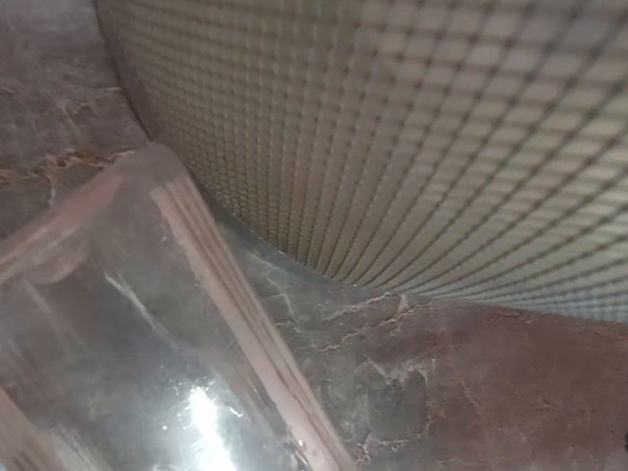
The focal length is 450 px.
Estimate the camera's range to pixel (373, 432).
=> approximately 18.4 centimeters
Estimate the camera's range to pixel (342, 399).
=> approximately 17.7 centimeters
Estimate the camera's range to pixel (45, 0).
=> approximately 12.8 centimeters
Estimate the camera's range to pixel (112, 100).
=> approximately 13.7 centimeters
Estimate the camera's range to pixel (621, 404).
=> approximately 27.5 centimeters
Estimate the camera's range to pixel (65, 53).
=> approximately 13.0 centimeters
